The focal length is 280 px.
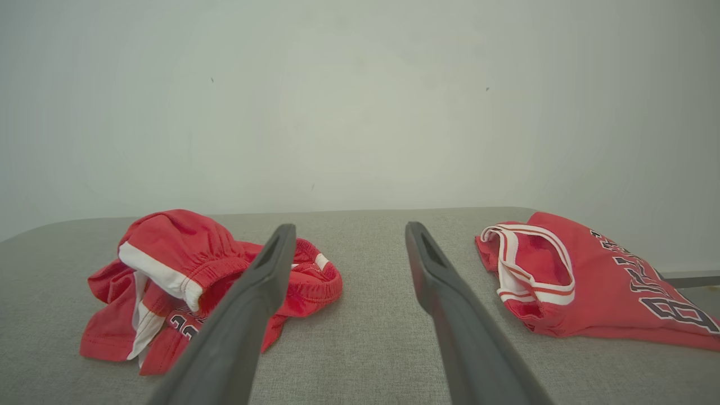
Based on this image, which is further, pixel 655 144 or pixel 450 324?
pixel 655 144

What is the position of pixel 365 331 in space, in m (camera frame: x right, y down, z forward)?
(0.005, 0.101, 0.255)

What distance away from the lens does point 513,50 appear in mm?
529

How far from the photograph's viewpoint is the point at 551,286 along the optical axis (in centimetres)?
22.6

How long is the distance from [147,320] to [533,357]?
1.067 ft

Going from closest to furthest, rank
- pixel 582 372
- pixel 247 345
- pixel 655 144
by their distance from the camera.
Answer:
pixel 247 345 → pixel 582 372 → pixel 655 144

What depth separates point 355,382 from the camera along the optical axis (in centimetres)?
21.5

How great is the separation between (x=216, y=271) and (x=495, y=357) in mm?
228

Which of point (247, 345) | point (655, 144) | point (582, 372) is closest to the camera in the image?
point (247, 345)

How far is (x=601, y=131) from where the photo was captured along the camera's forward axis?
1.891 ft

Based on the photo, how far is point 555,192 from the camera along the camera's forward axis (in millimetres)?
633

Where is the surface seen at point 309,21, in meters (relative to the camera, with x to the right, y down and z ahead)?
(-0.098, -0.391, 0.525)

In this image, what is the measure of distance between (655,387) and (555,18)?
0.618 m

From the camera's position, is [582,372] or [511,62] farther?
[511,62]

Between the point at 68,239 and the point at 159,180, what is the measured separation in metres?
0.264

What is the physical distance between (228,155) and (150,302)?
48.3 centimetres

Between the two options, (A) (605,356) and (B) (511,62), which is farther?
(B) (511,62)

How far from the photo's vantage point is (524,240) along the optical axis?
1.039ft

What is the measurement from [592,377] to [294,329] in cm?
25.3

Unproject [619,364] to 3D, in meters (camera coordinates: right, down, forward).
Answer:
(0.215, 0.117, 0.216)

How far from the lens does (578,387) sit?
203 mm

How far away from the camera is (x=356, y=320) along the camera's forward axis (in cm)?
26.6

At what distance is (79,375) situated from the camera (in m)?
0.220
